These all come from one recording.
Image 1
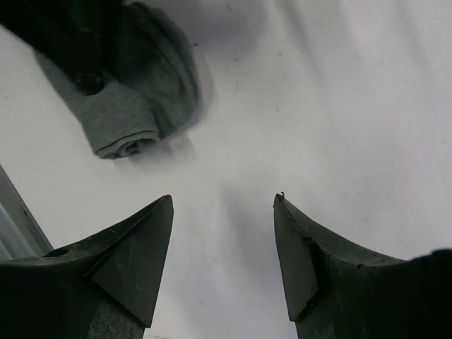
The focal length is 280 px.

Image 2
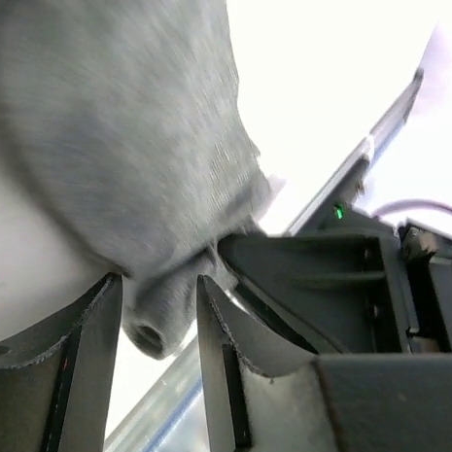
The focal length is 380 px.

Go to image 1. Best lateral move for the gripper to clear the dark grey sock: right.
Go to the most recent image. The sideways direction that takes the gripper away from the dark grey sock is right.
